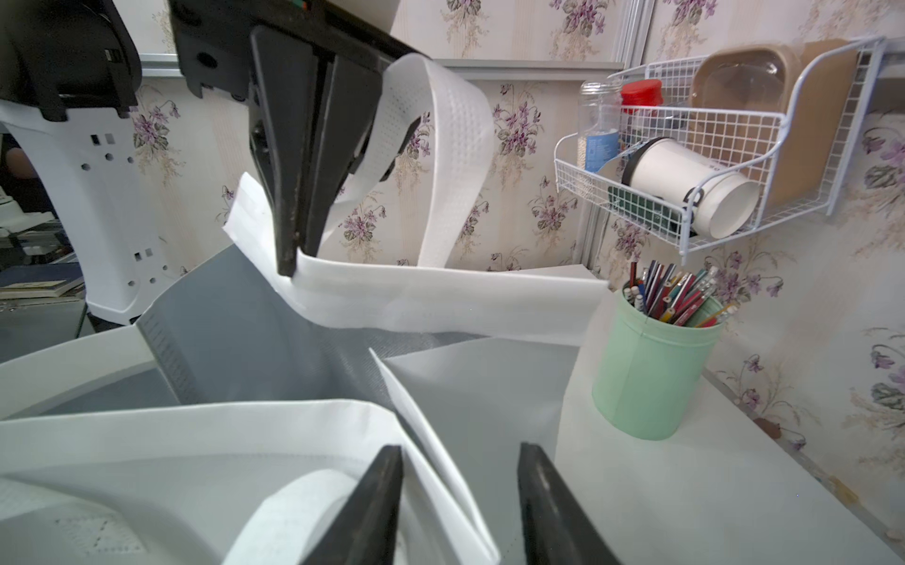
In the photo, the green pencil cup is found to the right of the gripper.
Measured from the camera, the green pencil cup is 33.6 centimeters away.
